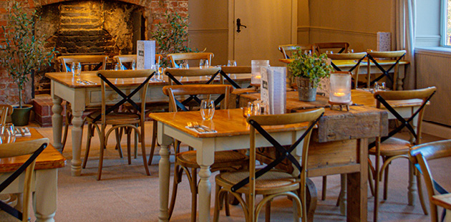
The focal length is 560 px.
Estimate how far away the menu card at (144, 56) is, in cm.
560.2
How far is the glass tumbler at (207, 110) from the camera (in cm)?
330.5
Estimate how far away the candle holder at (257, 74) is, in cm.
414.5
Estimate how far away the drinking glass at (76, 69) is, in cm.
534.0
